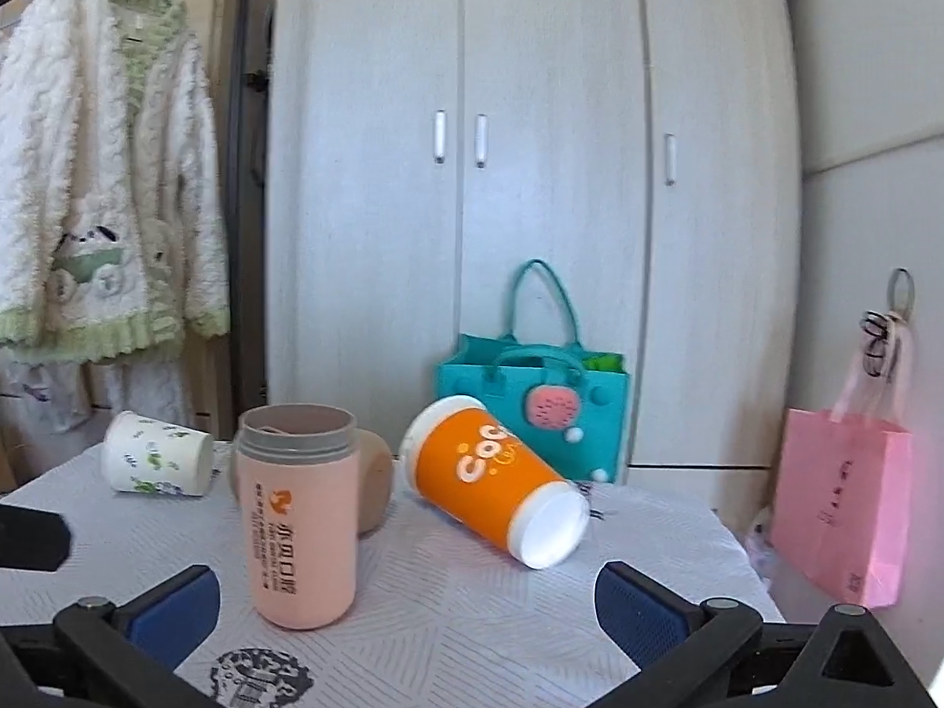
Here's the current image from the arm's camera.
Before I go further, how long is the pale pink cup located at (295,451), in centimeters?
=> 11.9 cm
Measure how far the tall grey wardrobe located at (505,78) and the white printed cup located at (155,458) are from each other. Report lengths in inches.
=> 35.1 in
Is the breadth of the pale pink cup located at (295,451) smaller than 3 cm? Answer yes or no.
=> no
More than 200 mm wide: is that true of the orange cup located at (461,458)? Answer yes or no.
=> no
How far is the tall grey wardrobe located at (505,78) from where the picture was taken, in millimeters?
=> 902 mm
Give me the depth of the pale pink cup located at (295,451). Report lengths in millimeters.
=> 266 mm
